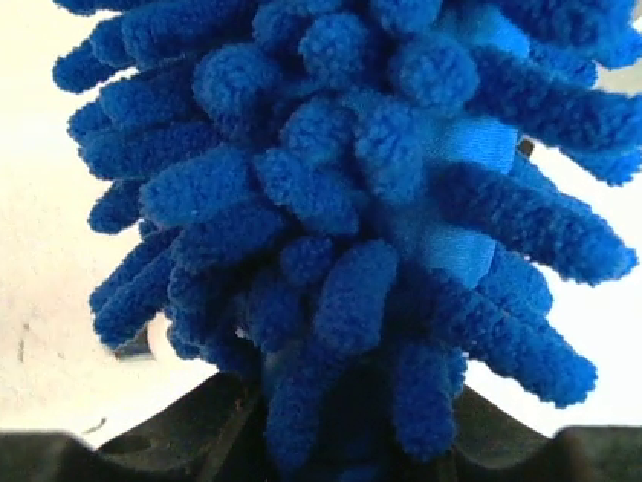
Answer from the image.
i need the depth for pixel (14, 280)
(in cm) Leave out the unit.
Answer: 28.5
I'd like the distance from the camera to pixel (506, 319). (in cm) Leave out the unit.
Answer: 7.9
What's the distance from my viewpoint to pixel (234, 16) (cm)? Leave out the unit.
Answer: 8.7
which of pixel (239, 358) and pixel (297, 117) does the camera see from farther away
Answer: pixel (239, 358)
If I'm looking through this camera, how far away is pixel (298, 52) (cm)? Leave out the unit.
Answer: 8.0
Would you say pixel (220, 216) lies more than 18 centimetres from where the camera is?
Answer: no
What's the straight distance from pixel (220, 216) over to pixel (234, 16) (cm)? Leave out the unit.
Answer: 2.9
